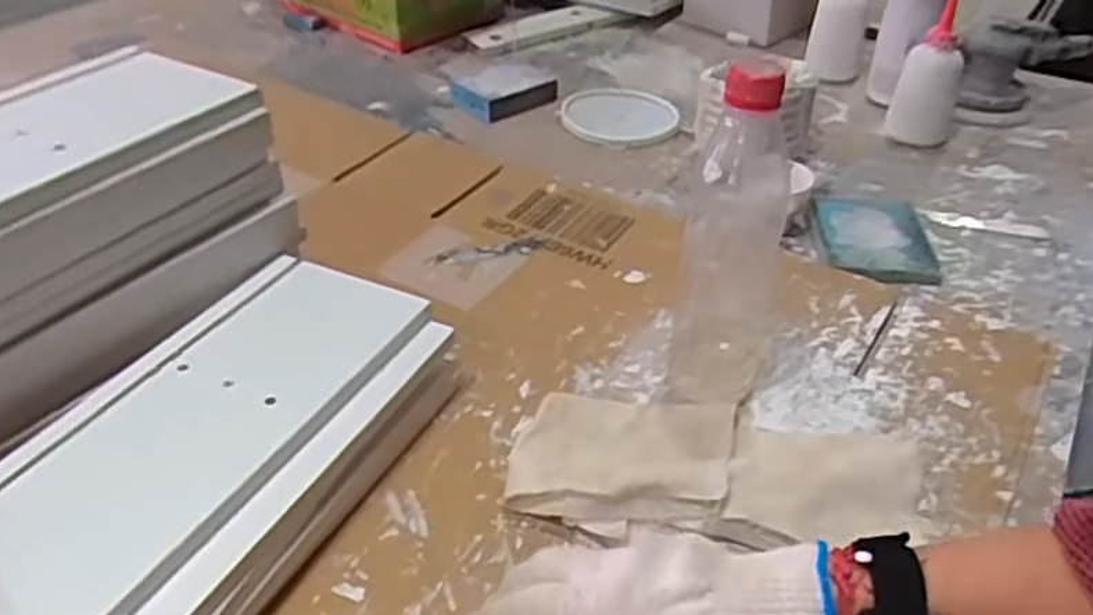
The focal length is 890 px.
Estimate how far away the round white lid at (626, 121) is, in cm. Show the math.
Edge pixels: (557, 111), (680, 124)
Actual span ≈ 13.7 cm
Span in the image = √((680 − 557)² + (124 − 111)²) = 124 px
Depth = focal length × actual span / span in the image = 890 × 13.7 / 124 = 98.3 cm
